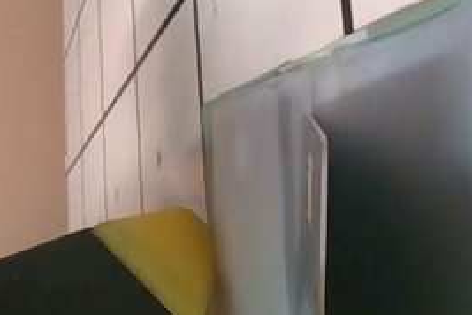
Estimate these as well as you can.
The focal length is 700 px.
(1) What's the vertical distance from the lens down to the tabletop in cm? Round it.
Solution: The camera is at 6 cm.
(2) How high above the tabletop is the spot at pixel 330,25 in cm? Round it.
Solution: It's 0 cm up.
